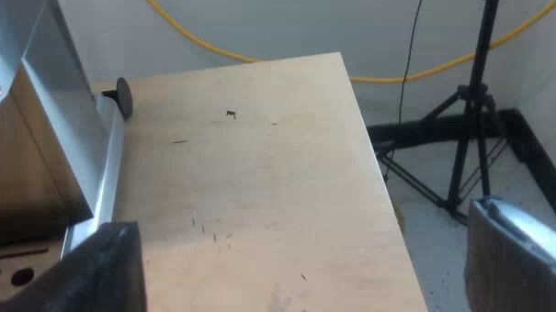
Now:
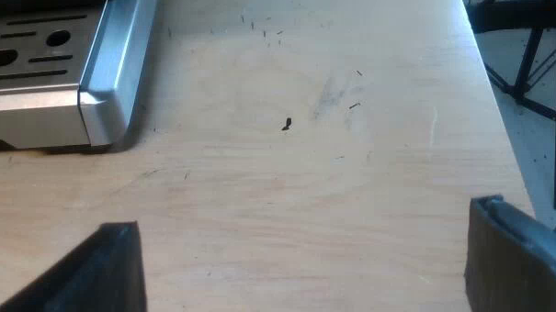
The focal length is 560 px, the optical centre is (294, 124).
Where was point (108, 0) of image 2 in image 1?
[68, 229]
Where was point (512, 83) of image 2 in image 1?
[445, 198]
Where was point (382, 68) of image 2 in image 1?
[323, 270]
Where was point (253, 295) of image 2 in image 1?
out of view
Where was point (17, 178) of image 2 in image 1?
out of view
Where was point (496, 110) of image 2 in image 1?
[425, 311]
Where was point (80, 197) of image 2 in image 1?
out of view
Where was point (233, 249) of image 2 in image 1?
out of view
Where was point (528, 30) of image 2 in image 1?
[454, 144]
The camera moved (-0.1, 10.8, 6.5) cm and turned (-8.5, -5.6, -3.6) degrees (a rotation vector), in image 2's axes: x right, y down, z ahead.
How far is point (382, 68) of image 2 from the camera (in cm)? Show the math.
Match in image 1: (323, 270)
Lens distortion: small
With the camera's turn undone = (323, 270) rotated by (8.5, 5.6, 3.6) degrees = (370, 188)
Parallax in y = 188 - 68 = 120 px
Pixels from centre = 188 - 124 = 64 px
Depth = (focal length × move down - pixels from centre × move ahead) / parallax = (560 × 10.8 - 64 × 6.5) / 120 = (6048 - 416) / 120 = 5632 / 120 = 46.9 cm
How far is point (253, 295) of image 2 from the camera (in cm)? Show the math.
Match in image 1: out of view, so can't triangulate
Estimated depth ≈ 35.2 cm
